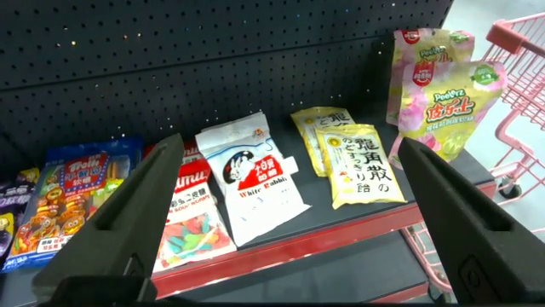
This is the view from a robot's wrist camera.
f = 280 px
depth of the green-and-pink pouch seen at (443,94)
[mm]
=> 462
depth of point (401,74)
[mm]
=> 578
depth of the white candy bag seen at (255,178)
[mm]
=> 487
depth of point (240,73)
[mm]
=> 544
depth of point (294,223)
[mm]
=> 470
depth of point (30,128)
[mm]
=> 501
